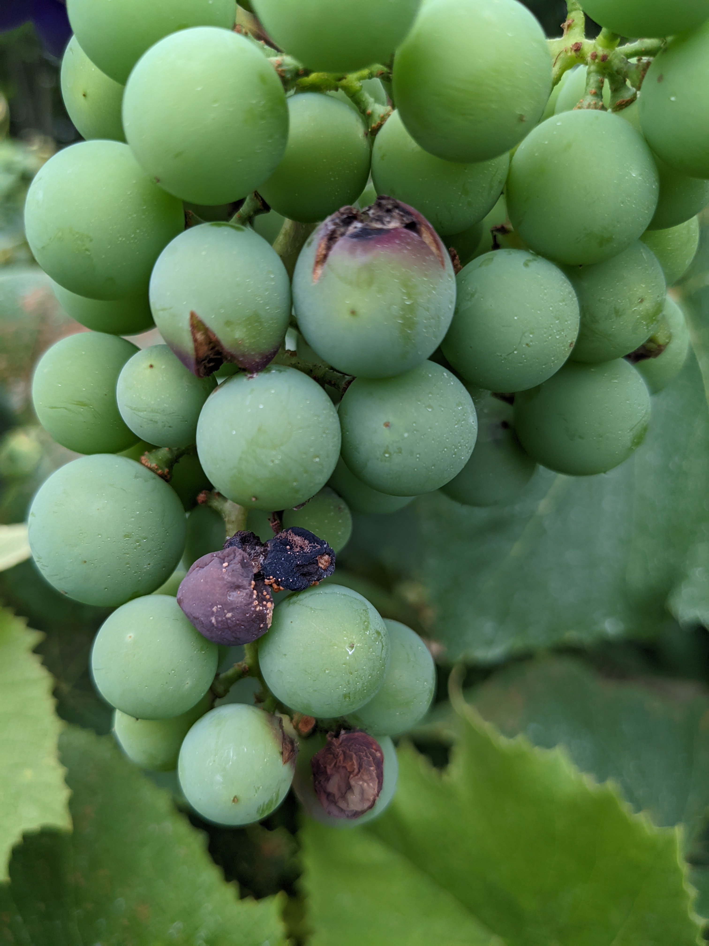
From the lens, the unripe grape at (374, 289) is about 8 cm away.
